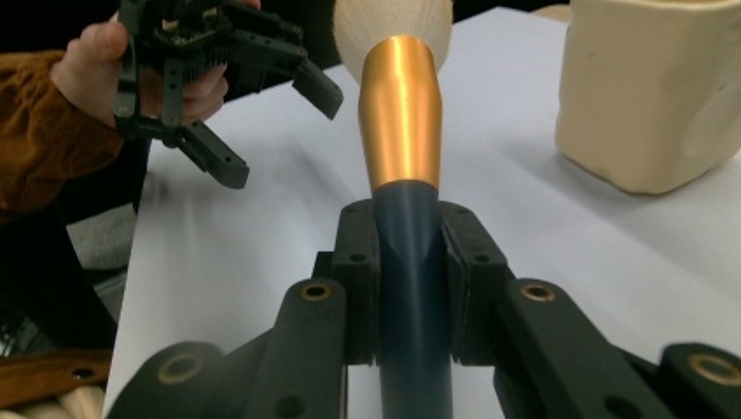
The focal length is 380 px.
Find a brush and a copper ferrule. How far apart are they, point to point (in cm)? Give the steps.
Brush: pixel (392, 32), depth ≈ 9.5 cm
Copper ferrule: pixel (399, 107), depth ≈ 8.7 cm
Offset in the image plane ≈ 2.1 cm
Depth offset = 9.5 - 8.7 = 0.8 cm
Distance = √(offset in the image plane² + depth offset²) = √(2.1² + 0.8²) = 2.2 cm
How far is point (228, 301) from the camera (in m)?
0.235
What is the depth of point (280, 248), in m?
0.260
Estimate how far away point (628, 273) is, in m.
0.192
